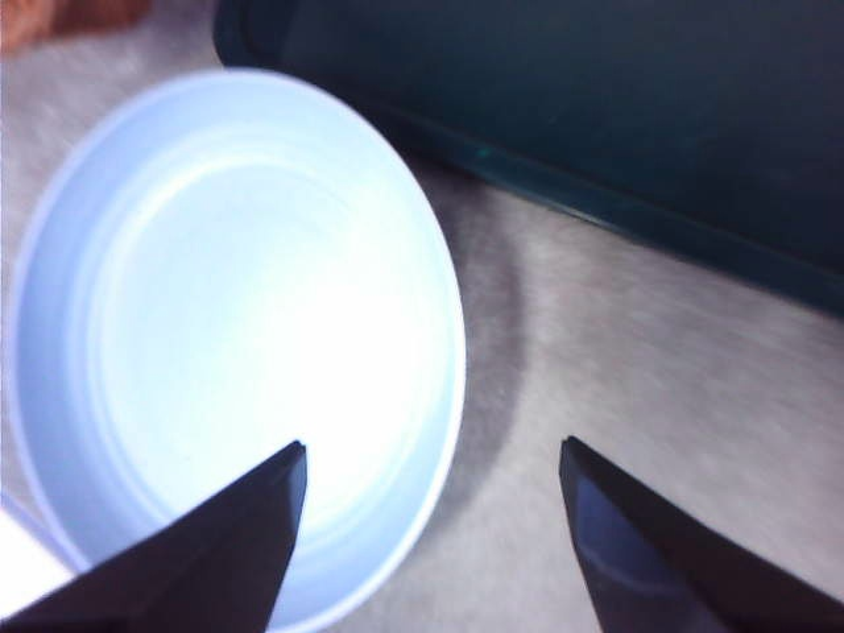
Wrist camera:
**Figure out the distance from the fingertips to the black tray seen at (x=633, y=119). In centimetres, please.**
12.1 centimetres.

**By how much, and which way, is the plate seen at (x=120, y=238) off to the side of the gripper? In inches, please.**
Left: 5.2 inches.

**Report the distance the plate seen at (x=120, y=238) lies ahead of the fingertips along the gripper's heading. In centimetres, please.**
14.1 centimetres.

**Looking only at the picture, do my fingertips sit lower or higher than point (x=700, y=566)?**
Higher.

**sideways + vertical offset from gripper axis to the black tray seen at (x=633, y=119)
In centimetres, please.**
Right: 6.0 centimetres, up: 6.2 centimetres.

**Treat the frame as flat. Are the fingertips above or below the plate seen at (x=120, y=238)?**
Below.

